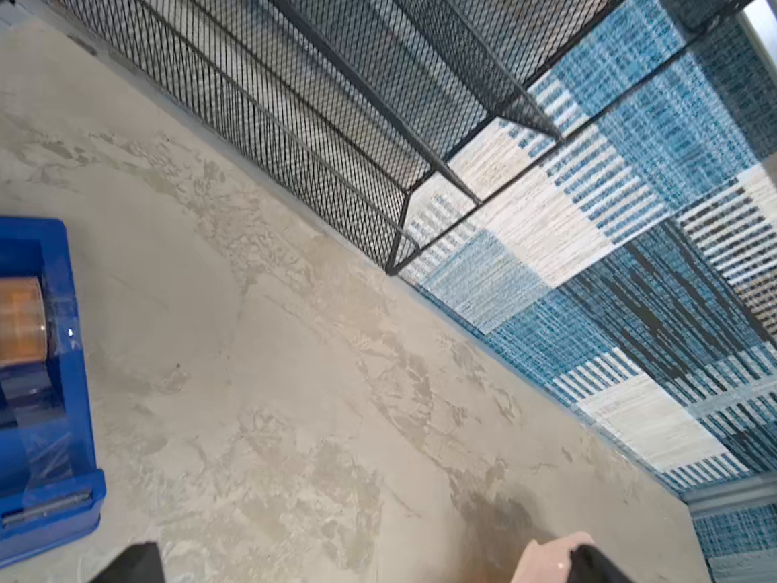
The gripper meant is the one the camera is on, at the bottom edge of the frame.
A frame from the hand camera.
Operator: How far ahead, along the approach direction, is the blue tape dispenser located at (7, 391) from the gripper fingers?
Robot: 11.4 centimetres.
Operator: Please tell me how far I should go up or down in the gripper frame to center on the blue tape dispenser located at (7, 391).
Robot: Down 3.8 centimetres.
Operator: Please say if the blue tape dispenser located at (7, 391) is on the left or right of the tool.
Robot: Left.
